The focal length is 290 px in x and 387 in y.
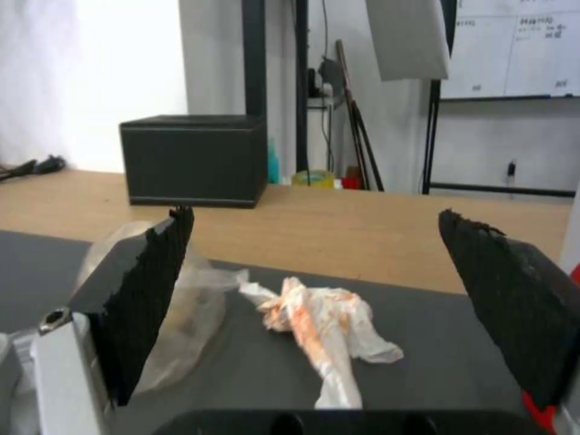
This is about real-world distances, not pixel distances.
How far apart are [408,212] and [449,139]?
8.097 feet

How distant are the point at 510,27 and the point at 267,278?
2642 millimetres

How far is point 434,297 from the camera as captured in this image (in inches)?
9.83

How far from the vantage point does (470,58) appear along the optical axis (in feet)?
7.21

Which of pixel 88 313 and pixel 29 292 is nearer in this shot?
pixel 88 313

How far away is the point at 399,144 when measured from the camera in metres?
2.55

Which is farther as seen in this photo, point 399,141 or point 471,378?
point 399,141

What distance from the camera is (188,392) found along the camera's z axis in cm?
17.2

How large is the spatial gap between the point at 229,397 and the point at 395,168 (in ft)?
8.69

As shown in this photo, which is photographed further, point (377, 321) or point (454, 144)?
point (454, 144)

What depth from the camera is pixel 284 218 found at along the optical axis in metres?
0.41

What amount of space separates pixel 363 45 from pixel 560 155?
1731 millimetres

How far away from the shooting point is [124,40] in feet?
1.86

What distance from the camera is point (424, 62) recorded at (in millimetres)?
1382

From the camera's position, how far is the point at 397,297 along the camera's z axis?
252 millimetres

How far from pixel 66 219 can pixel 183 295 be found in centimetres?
32.8

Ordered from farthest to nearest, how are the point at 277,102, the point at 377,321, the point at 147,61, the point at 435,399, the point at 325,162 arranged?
the point at 325,162, the point at 277,102, the point at 147,61, the point at 377,321, the point at 435,399

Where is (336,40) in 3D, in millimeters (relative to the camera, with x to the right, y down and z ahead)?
(375, -1109, 2451)

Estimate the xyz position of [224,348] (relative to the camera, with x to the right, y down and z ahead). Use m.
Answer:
(-0.045, 0.066, 0.200)

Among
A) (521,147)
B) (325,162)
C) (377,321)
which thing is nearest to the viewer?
(377,321)

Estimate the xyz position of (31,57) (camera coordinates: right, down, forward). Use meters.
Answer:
(-0.558, -0.260, 0.630)

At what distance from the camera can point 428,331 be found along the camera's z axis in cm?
21.6

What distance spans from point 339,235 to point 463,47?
2.41 m
